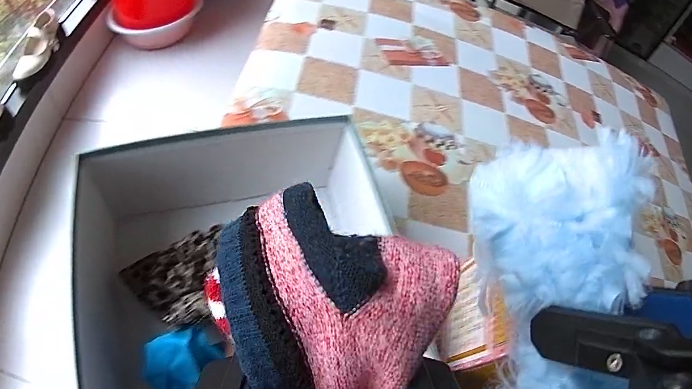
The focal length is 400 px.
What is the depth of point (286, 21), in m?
0.476
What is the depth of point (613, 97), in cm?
55.4
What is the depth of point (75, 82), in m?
1.024
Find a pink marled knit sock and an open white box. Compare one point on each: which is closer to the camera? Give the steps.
Pink marled knit sock: at (368, 304), depth: about 8.2 cm
Open white box: at (218, 166), depth: about 30.4 cm
Comparison: 8.2 < 30.4
Closer: pink marled knit sock
